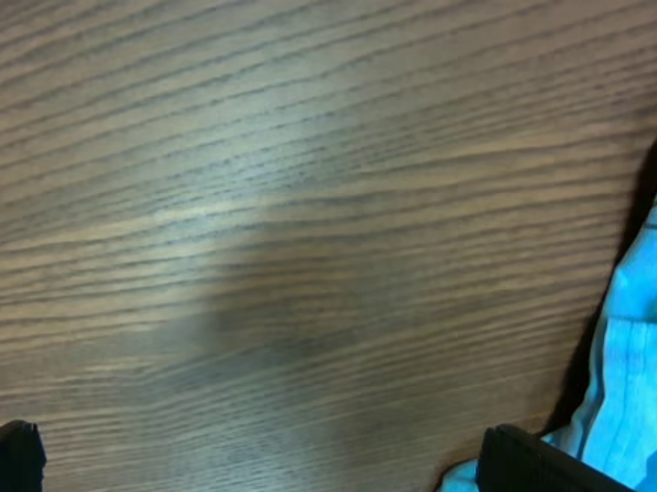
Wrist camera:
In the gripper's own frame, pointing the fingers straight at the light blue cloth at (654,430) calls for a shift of 17 centimetres to the right and 8 centimetres down.
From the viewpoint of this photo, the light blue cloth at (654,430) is 21 centimetres away.
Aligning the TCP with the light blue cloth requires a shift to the right.
